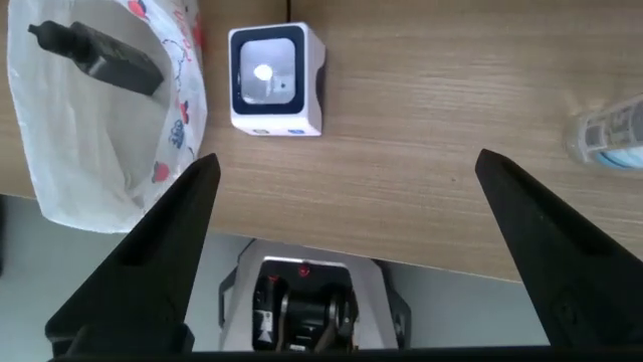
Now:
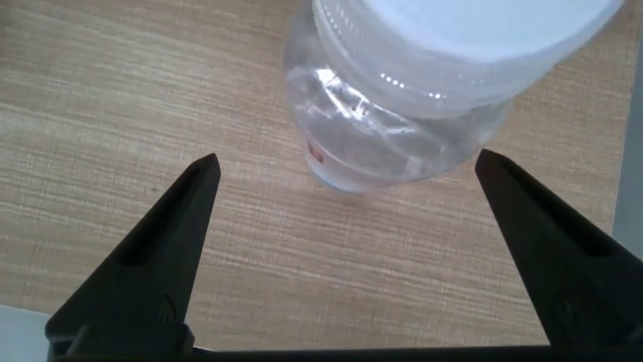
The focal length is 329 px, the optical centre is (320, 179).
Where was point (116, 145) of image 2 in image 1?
[422, 154]
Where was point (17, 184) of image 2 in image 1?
[363, 185]
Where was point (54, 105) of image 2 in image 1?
[377, 133]
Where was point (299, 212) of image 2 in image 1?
[561, 186]
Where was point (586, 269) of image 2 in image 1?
on the gripper
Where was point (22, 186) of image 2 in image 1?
[367, 186]
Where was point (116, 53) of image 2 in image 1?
[411, 95]
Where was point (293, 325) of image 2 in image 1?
hidden
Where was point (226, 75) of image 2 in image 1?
[492, 98]
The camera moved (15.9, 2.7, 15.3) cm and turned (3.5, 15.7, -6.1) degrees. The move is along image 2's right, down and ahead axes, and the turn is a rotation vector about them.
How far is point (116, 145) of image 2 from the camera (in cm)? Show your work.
Match in image 1: (422, 154)
Lens distortion: small
Without the rotation = (422, 154) rotated by (-3.5, -15.7, 6.1) degrees = (330, 181)
Disparity in x = 330 − 116 = 214 px
Pixels from centre = 330 − 320 = 10 px
Depth = (focal length × move right − pixels from centre × move ahead) / disparity = (329 × 15.9 − 10 × 15.3) / 214 = (5231.1 − 153) / 214 = 5078.1 / 214 = 23.7 cm
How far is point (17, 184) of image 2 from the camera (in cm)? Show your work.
Match in image 1: (363, 185)
Lens distortion: small
Without the rotation = (363, 185) rotated by (-3.5, -15.7, 6.1) degrees = (270, 205)
Disparity in x = 270 − 17 = 253 px
Pixels from centre = 270 − 320 = -50 px
Depth = (focal length × move right − pixels from centre × move ahead) / disparity = (329 × 15.9 − (-50) × 15.3) / 253 = (5231.1 − (-765)) / 253 = 5996.1 / 253 = 23.7 cm
